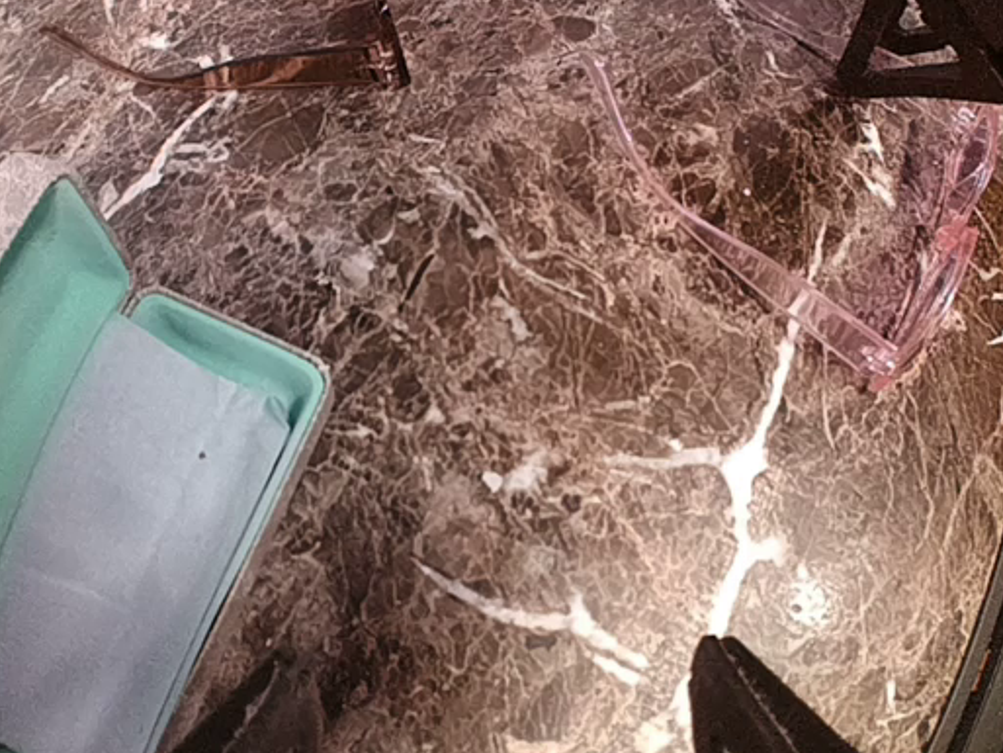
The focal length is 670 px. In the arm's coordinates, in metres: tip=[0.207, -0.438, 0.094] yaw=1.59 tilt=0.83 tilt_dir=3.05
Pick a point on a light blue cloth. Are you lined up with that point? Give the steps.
Light blue cloth: at (159, 456)
Going straight down, the gripper lands at: (472, 643)
Offset right in the picture ≈ -0.088 m
Offset up in the picture ≈ 0.047 m
Picture right, in the arm's axes = (cos(yaw), sin(yaw)) = (cos(1.59), sin(1.59)) = (-0.019, 1.000)
Picture up, in the arm's axes = (-sin(yaw), cos(yaw)) = (-1.000, -0.019)
Move = offset right × picture right + offset up × picture up = -0.088 × (-0.019, 1.000) + 0.047 × (-1.000, -0.019) = (-0.045, -0.089) m
New position = tip + move = (0.207, -0.438) + (-0.045, -0.089) = (0.162, -0.527) m
Distance to move = √((-0.045)² + (-0.089)²) = 0.100 m
Lined up (within 0.02 m)? 0.100 ≥ 0.02, so no
